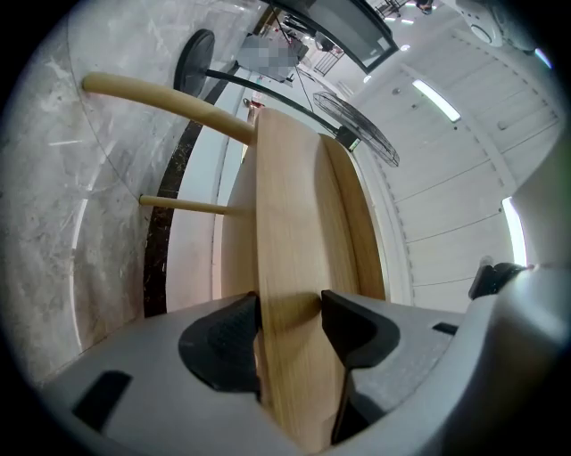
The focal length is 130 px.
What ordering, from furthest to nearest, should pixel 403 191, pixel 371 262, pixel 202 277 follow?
pixel 403 191 > pixel 202 277 > pixel 371 262

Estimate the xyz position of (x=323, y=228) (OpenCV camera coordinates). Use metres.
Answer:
(0.036, 0.003, 0.128)

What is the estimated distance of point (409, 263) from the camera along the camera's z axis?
1.67 metres

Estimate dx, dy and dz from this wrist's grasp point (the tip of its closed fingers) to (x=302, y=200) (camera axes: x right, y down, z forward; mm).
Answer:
(7, -77, 16)

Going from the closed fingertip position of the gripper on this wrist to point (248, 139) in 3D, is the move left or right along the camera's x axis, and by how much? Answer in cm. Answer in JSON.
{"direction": "left", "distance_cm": 6.8}

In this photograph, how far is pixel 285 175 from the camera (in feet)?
0.41

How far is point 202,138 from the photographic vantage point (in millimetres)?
655

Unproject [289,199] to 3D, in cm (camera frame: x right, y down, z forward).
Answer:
(0.3, -2.4, 12.1)

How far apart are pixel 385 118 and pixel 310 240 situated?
3.63 metres

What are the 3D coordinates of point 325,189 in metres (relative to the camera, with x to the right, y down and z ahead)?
(0.043, -0.040, 0.141)

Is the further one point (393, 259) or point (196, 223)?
point (393, 259)

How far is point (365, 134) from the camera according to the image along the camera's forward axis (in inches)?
28.85

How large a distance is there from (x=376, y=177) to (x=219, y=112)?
2721mm

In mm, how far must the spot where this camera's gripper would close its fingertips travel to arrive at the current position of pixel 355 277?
69

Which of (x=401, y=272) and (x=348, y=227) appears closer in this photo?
(x=348, y=227)

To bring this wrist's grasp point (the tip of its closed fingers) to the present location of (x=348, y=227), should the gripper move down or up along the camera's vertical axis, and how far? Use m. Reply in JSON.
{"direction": "up", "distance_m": 0.051}

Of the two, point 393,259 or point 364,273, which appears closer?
point 364,273

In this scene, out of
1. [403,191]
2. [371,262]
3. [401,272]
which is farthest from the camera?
[403,191]

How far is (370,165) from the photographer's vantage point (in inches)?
86.30

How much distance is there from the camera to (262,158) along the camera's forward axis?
0.12 metres

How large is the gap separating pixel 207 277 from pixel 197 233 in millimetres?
197

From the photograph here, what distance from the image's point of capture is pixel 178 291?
0.42 metres

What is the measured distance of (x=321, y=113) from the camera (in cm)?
207.2

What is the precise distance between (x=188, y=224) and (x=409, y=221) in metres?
2.76

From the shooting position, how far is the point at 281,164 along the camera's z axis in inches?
4.99

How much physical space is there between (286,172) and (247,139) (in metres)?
0.12

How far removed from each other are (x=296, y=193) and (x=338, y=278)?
9.2 centimetres
